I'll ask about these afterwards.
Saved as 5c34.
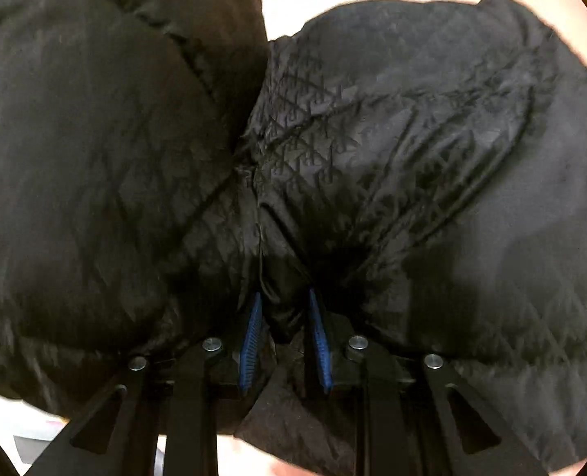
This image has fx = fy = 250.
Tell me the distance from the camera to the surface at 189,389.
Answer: 2.2in.
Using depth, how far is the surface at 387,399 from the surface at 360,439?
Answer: 0.6in.
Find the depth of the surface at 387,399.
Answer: 2.2in.
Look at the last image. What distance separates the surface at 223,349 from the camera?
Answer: 3.0in.
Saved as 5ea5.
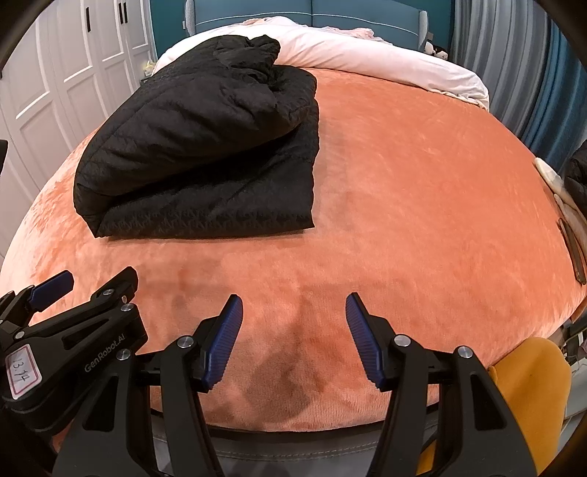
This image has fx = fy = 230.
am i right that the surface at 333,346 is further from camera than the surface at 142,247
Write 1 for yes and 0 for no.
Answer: 0
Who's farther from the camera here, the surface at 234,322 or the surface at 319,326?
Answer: The surface at 319,326.
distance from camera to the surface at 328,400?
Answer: 4.4in.
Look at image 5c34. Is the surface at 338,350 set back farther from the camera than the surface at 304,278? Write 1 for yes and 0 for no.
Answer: 0
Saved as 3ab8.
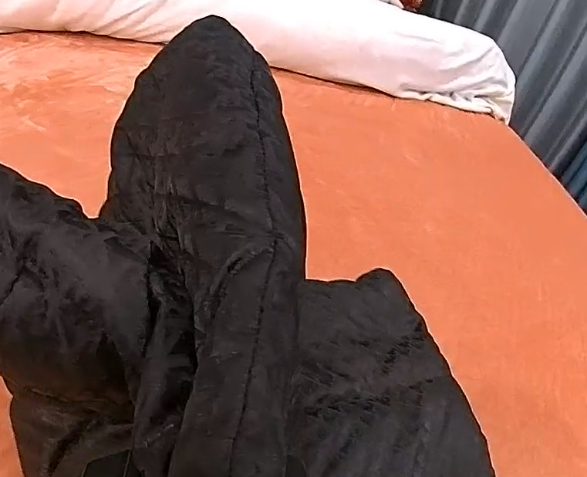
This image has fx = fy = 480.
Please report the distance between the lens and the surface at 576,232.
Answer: 39.2in.
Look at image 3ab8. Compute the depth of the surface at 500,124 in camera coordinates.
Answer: 50.2in.
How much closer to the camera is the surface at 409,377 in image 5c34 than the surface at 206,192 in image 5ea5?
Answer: 3.8in.
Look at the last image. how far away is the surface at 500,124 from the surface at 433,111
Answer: 12.7in.
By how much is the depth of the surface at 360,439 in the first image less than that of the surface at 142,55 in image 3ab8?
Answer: 29.1in.
